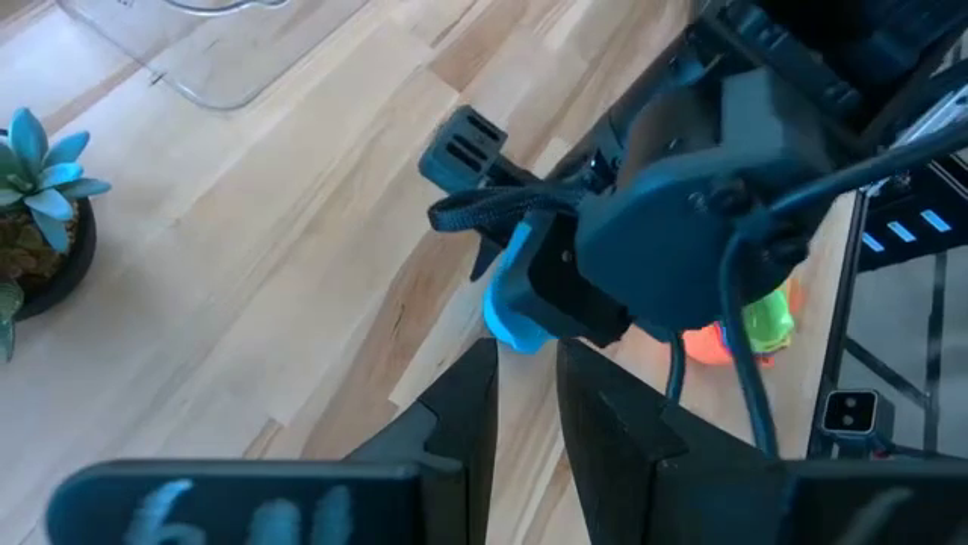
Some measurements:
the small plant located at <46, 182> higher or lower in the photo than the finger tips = higher
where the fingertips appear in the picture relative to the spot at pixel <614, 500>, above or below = above
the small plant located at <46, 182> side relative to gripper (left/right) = left
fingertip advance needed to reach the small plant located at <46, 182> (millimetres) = 122
